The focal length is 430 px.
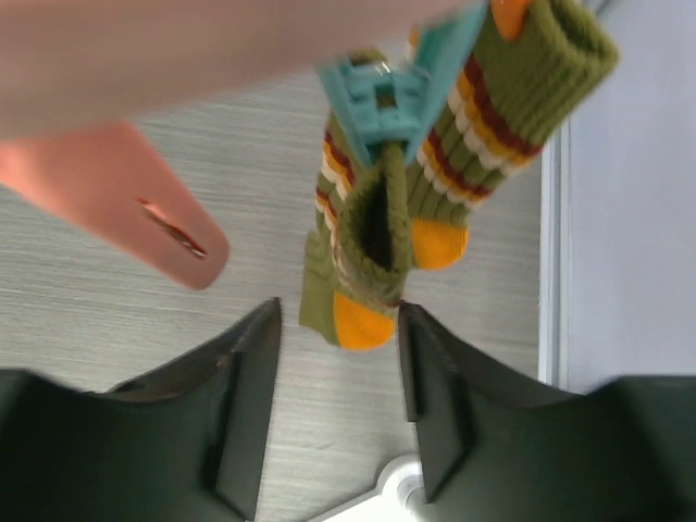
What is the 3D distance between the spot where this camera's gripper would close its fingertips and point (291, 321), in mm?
252

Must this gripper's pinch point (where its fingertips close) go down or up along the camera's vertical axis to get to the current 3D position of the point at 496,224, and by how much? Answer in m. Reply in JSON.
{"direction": "up", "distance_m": 0.054}

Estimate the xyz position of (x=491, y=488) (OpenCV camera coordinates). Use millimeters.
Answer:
(22, 35, 65)

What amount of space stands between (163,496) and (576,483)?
0.181ft

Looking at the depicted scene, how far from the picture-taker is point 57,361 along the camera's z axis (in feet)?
1.211

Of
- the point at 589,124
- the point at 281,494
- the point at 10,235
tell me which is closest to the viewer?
the point at 281,494

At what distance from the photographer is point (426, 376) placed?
0.106 meters

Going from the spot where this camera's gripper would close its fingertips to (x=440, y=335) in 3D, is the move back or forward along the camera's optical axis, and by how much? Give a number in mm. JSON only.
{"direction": "back", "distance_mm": 41}

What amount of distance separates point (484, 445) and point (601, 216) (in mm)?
438

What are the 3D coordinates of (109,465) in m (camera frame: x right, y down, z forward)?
(-0.028, 0.024, 0.049)

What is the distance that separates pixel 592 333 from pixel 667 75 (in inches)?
9.36

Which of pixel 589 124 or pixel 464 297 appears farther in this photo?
pixel 589 124

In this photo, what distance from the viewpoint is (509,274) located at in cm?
42.0

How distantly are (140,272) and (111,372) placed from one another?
0.091 meters

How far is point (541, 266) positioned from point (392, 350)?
0.173 metres

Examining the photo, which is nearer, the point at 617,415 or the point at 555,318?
the point at 617,415

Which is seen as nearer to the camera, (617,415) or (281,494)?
(617,415)

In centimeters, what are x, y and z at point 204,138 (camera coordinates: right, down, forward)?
(-14.7, -12.4, 43.1)

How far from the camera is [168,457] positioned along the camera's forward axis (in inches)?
2.29

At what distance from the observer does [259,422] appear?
0.361ft

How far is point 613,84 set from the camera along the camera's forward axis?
43.8cm

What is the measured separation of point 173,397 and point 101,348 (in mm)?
373

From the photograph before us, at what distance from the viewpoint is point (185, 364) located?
87mm

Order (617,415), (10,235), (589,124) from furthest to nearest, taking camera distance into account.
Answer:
(589,124)
(10,235)
(617,415)

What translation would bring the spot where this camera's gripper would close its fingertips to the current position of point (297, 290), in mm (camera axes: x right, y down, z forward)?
(-46, 11, 251)

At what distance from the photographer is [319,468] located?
36.4 centimetres

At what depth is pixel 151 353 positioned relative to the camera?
377mm
